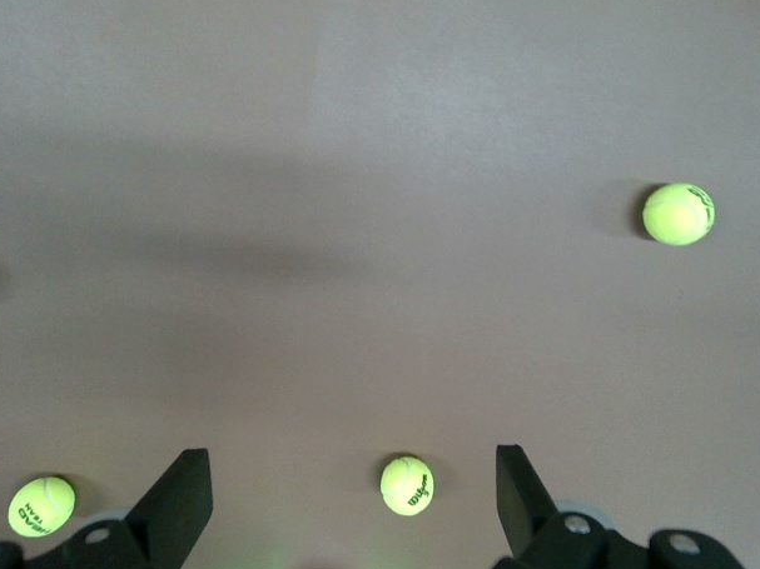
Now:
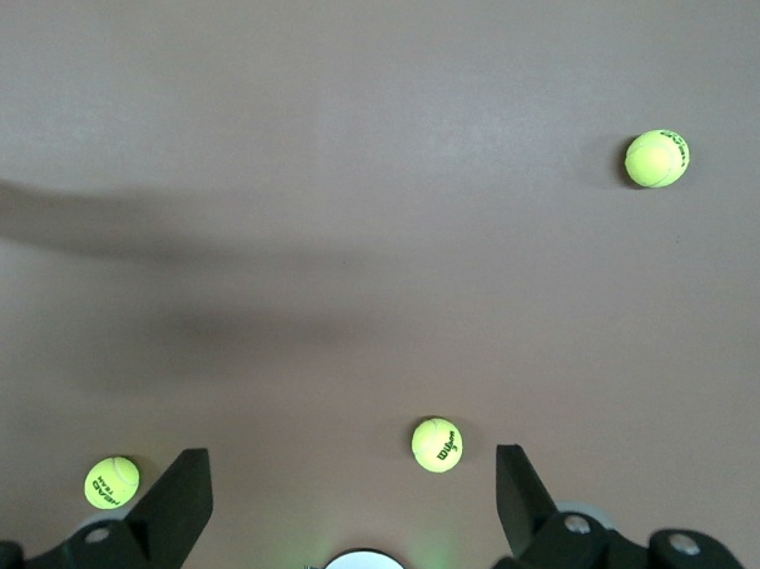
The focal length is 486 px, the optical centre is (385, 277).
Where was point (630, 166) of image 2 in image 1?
[648, 219]
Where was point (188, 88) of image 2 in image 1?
[152, 69]
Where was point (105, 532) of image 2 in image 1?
on the gripper
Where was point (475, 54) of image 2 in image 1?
[497, 71]
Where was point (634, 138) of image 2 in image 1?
[656, 187]
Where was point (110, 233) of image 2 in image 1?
[49, 231]
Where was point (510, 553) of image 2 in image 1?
on the gripper
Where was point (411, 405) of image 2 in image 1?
[383, 439]
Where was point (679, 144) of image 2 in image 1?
[706, 205]
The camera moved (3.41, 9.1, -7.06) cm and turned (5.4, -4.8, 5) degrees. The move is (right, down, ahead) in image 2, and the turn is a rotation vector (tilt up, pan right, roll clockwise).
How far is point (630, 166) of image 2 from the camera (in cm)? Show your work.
In image 1: (648, 219)
Lens distortion: small
Corrected for the turn = (648, 219) rotated by (-5.4, 4.8, -5) degrees = (696, 238)
Parallax in y = 238 − 166 = 72 px
Pixels from centre = 238 − 277 = -39 px
Depth = (focal length × move down − pixels from centre × move ahead) ÷ parallax = (486 × 9.1 − (-39) × (-7.06)) ÷ 72 = (4422.6 − 275.34) ÷ 72 = 4147.26 ÷ 72 = 57.6 cm
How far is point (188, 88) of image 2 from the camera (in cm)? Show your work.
In image 1: (152, 69)
Lens distortion: small
Corrected for the turn = (152, 69) rotated by (-5.4, 4.8, -5) degrees = (193, 145)
Parallax in y = 145 − 88 = 57 px
Pixels from centre = 145 − 277 = -132 px
Depth = (focal length × move down − pixels from centre × move ahead) ÷ parallax = (486 × 9.1 − (-132) × (-7.06)) ÷ 57 = (4422.6 − 931.92) ÷ 57 = 3490.68 ÷ 57 = 61.2 cm
